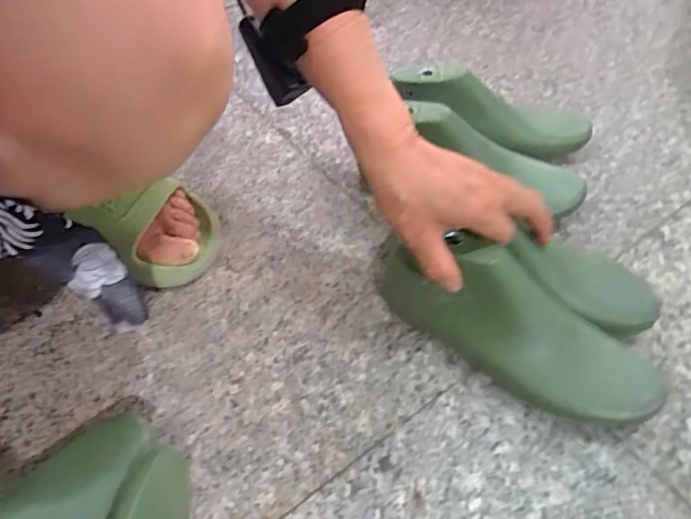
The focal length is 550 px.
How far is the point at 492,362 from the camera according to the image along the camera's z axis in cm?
42.7

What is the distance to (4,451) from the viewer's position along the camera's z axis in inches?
15.06

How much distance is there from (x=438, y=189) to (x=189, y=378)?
0.774ft

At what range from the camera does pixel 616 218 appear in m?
0.53

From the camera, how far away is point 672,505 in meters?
0.38

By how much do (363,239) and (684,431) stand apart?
275 millimetres

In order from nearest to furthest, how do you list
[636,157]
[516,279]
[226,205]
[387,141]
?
[387,141]
[516,279]
[226,205]
[636,157]

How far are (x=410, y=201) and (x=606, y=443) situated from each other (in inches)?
8.55

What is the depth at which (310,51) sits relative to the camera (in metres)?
0.35

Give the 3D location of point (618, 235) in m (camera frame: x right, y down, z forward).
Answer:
(0.242, -0.022, 0.513)

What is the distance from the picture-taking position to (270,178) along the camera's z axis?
1.800 ft

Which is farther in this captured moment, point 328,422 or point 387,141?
point 328,422

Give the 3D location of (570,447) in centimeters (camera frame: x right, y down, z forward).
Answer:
(15.4, 12.9, 40.1)

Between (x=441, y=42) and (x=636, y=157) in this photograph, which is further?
(x=441, y=42)

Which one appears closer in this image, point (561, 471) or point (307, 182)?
point (561, 471)

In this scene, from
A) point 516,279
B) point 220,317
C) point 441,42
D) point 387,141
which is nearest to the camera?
point 387,141

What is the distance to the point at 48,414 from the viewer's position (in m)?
0.40

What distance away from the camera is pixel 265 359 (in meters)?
0.43

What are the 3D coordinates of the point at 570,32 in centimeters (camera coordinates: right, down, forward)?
(27.8, -28.4, 69.8)

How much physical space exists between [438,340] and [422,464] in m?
0.10

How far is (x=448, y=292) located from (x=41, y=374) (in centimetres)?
32.6

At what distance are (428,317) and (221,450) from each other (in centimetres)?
18.6

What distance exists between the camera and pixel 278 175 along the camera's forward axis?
0.55 metres
